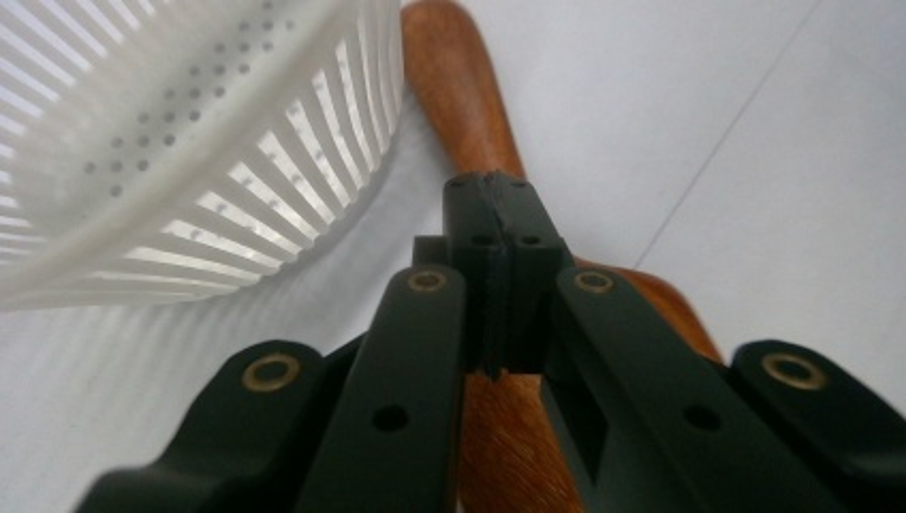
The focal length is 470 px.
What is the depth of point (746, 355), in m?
0.07
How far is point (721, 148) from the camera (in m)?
0.18
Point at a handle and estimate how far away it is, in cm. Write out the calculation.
Pixel: (451, 78)
Edges: (422, 105), (493, 81)
Span in the image = √((493 - 422)² + (105 - 81)²) = 75 px
Real span ≈ 2.5 cm
Distance from the camera = focal length · real span / span in the image = 470 · 2.5 / 75 = 15.7 cm
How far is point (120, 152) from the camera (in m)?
0.16
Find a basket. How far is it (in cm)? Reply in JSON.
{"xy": [152, 131], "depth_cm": 15.8}
